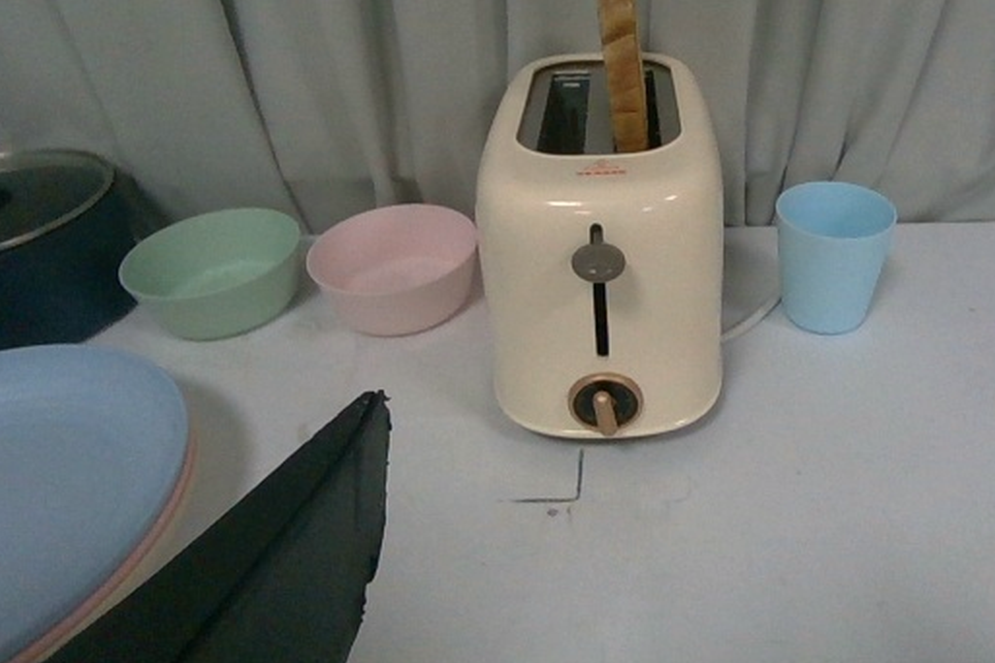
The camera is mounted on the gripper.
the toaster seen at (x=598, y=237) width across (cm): 12.0
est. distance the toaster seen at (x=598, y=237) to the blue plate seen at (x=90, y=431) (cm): 32.6
